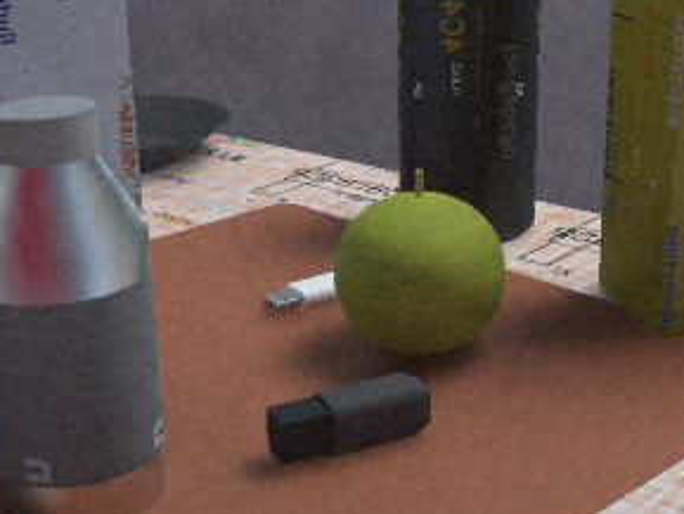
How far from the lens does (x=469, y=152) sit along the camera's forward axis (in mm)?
548

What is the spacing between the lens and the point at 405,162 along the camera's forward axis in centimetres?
57.0

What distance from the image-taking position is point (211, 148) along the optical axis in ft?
2.482

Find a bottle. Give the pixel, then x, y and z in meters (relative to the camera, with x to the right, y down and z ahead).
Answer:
[62, 325], at (-0.076, 0.019, 0.323)

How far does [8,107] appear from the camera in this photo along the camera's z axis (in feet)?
1.080

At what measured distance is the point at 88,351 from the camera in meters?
0.328

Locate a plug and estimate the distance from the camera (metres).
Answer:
[304, 294], 0.493 metres

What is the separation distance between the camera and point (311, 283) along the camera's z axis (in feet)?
1.648
